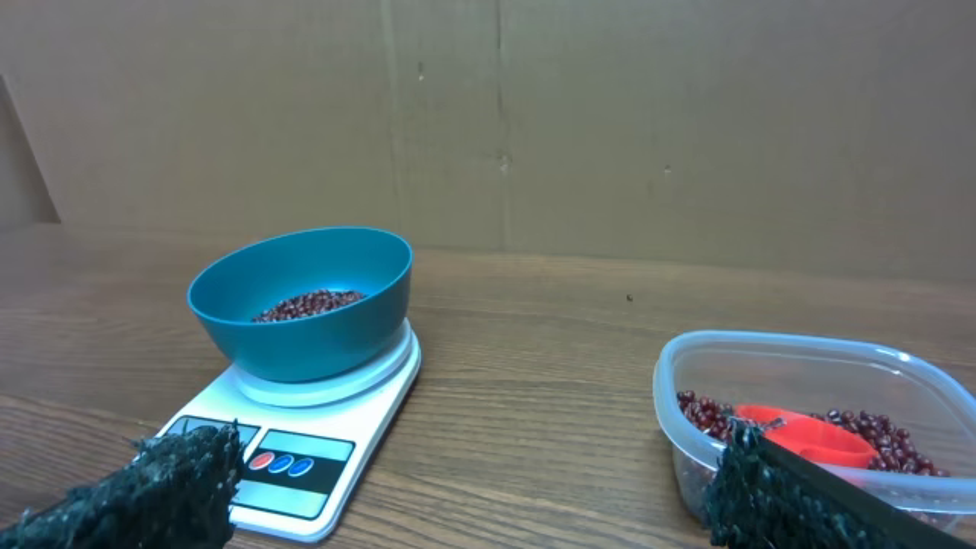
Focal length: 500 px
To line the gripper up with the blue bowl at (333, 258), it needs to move 14 centimetres to the left.
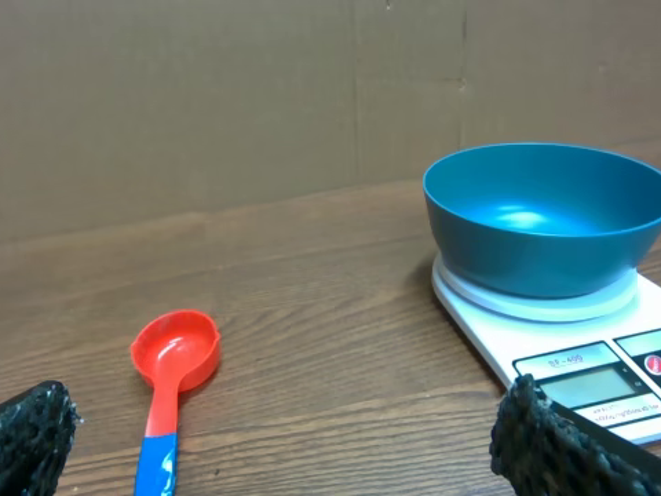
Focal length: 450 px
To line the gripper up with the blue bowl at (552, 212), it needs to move 23 centimetres to the right.
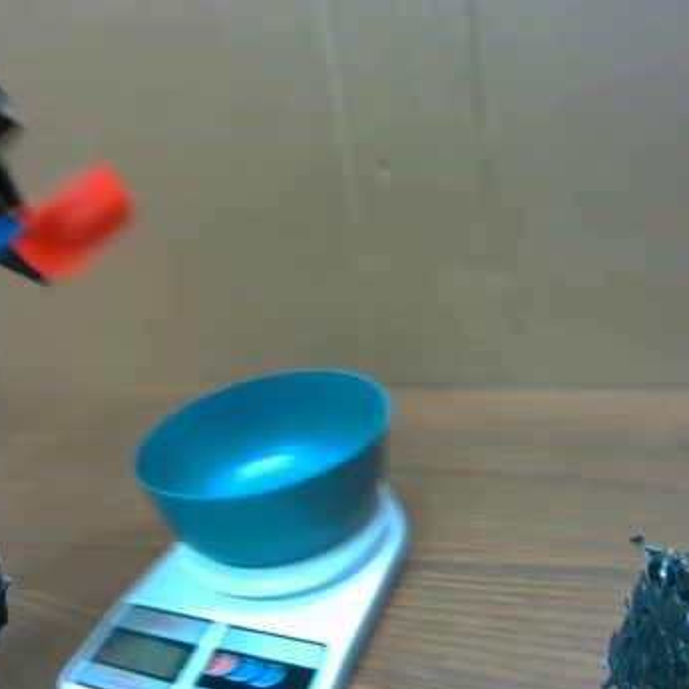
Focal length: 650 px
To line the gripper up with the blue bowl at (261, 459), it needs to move 5 centimetres to the left.
